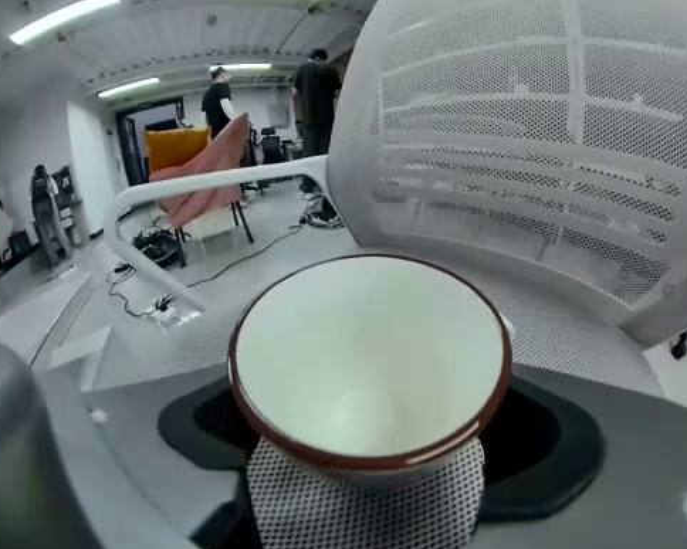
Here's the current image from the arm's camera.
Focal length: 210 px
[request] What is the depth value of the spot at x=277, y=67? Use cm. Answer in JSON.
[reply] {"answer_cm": 347.2}
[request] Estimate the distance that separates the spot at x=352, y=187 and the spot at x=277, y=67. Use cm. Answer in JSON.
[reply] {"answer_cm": 568.7}
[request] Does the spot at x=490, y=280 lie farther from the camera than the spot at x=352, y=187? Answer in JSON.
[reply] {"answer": false}
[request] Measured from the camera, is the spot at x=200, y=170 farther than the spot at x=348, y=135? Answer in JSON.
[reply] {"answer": true}
